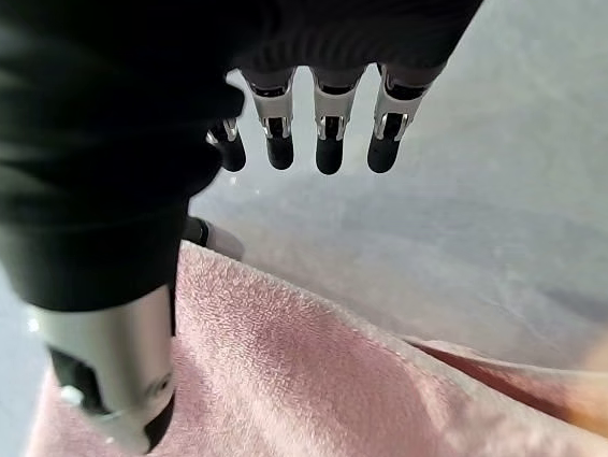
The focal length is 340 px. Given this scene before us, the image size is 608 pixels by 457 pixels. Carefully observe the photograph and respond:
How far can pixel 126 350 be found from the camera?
0.221 feet

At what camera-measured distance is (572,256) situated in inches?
9.96

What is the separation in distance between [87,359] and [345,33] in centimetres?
8.7

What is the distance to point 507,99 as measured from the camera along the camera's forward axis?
0.263 metres

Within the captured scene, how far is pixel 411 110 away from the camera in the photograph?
13.8 centimetres

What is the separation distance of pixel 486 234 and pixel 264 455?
219 mm

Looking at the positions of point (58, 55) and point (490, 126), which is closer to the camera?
point (58, 55)

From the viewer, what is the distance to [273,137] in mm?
157

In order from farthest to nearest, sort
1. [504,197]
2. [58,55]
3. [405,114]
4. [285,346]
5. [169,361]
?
1. [504,197]
2. [285,346]
3. [405,114]
4. [169,361]
5. [58,55]

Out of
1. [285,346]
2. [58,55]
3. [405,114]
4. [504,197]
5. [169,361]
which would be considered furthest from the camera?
[504,197]

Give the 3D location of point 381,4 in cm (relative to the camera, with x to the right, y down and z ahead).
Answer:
(1.6, -4.6, 7.2)

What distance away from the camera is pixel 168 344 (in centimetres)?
8.0

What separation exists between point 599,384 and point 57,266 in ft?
0.877

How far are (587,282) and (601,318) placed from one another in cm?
2.7

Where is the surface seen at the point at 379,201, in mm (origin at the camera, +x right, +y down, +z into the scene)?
(61, -22, 275)

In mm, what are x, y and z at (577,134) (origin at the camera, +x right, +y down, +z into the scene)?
(201, -68, 255)

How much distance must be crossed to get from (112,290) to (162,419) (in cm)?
4.8

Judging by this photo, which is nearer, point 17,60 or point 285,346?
point 17,60

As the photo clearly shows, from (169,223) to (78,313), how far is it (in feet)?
0.072

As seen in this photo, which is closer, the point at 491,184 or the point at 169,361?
the point at 169,361

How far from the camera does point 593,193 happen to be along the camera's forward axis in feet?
0.830

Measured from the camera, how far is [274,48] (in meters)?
0.079

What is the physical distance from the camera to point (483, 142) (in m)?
0.265
